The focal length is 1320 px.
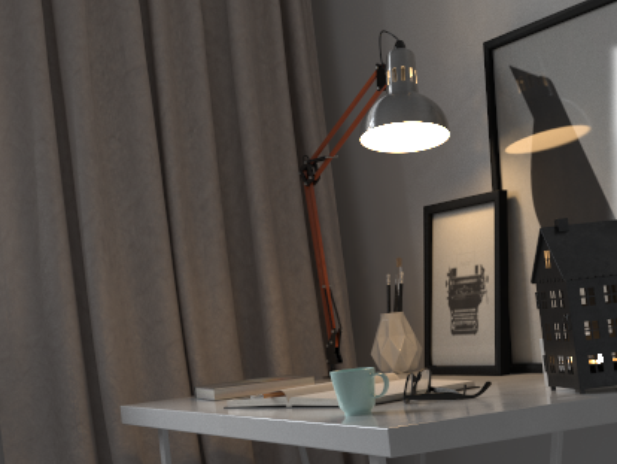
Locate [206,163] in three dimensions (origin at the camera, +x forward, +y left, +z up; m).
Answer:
(2.96, 0.23, 0.15)

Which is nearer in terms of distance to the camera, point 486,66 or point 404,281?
point 486,66

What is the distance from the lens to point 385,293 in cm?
303

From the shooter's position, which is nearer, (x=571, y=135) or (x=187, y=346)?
(x=571, y=135)

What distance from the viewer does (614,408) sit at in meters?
1.84

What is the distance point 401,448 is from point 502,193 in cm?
87

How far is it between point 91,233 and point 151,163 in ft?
0.72

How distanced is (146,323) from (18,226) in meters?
0.35

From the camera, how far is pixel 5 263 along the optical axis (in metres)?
2.78

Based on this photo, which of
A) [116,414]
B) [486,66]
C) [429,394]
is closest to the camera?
[429,394]

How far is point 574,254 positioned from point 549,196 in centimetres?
45

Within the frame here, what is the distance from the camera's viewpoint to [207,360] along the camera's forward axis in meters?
2.90

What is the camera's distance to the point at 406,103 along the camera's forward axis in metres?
2.43

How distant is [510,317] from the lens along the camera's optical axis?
247 centimetres

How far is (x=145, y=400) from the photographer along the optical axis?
2848mm

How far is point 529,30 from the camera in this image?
240 cm

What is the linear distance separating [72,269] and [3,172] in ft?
0.84

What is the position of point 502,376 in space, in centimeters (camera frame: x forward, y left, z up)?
(239, -34, -26)

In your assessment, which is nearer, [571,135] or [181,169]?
[571,135]

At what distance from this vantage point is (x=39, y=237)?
110 inches

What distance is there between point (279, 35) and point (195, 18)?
0.67 ft

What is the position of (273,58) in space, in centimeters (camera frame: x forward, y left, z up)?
(307, 8, 40)

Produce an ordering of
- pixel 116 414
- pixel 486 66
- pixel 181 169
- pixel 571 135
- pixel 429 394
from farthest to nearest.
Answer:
1. pixel 181 169
2. pixel 116 414
3. pixel 486 66
4. pixel 571 135
5. pixel 429 394
